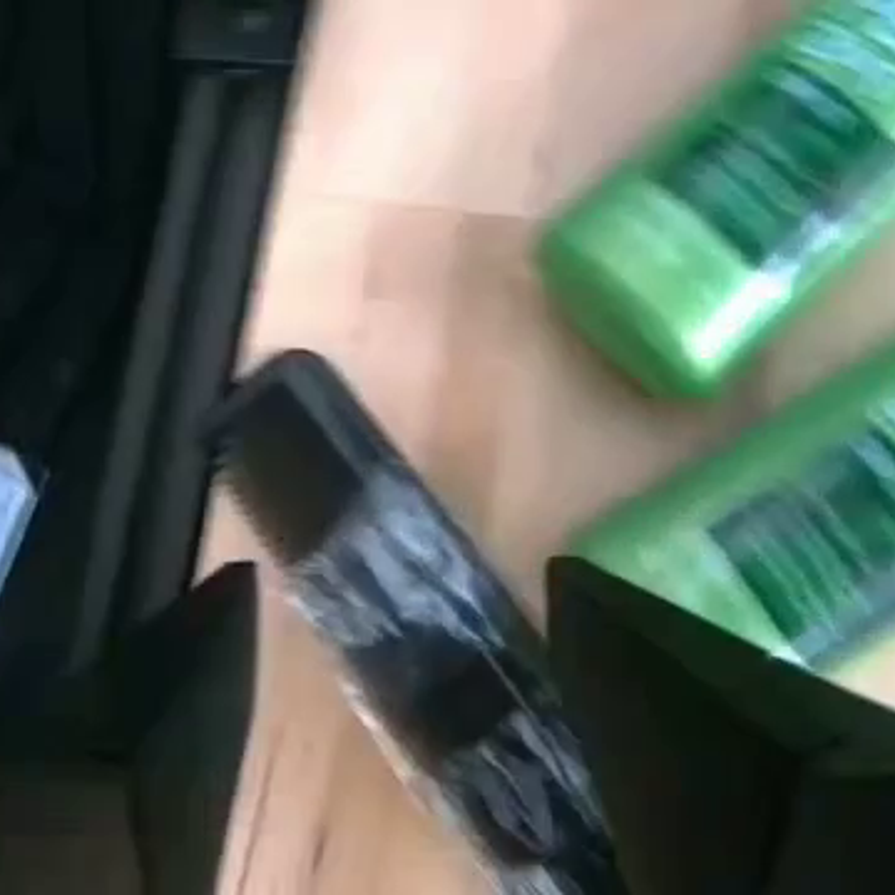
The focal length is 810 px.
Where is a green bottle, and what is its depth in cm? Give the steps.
Pixel: (761, 190)
Edges: (741, 71), (881, 229)
Span in the image = √((881 − 741)² + (229 − 71)²) = 211 px
True span ≈ 3.3 cm
Depth = focal length × true span / span in the image = 810 × 3.3 / 211 = 12.7 cm
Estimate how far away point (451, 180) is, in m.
0.158
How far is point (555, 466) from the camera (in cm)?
14.5
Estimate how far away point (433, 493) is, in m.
0.134
